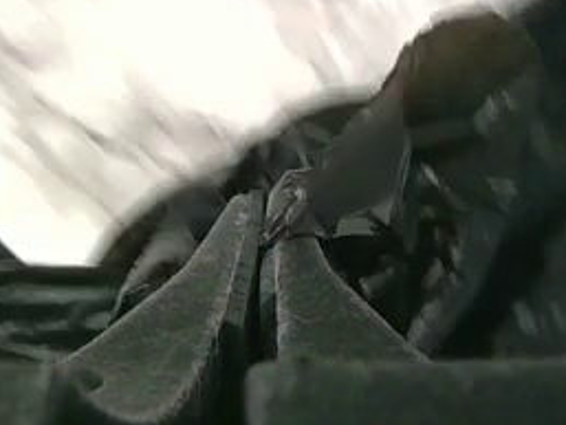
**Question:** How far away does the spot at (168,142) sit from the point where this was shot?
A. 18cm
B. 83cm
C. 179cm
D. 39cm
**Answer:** D

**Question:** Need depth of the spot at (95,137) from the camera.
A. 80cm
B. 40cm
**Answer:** B

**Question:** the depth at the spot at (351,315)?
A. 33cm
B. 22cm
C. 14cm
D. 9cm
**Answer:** D

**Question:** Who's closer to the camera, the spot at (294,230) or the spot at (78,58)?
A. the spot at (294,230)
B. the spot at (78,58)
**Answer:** A

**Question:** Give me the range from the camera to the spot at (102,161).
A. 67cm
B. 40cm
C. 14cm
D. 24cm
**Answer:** B

